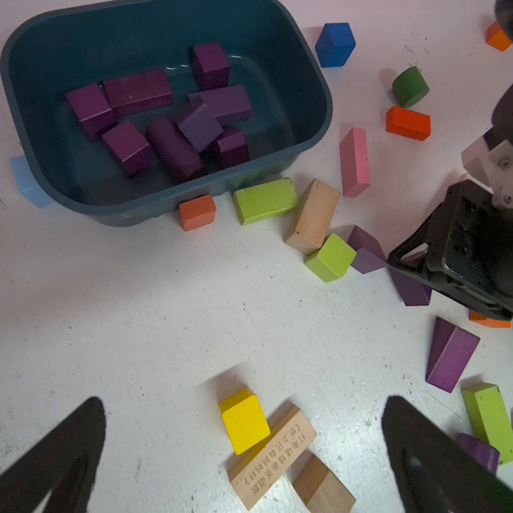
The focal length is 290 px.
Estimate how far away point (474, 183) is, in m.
0.20
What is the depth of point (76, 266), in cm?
24.2
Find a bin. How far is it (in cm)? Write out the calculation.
Pixel: (36, 110)
Opposite edges: (20, 141), (308, 45)
Apparent size = √((308 - 20)² + (141 - 45)²) = 304 px
True size ≈ 24.7 cm
Distance from the camera = focal length · true size / apparent size = 290 · 24.7 / 304 = 23.6 cm
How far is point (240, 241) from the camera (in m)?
0.27
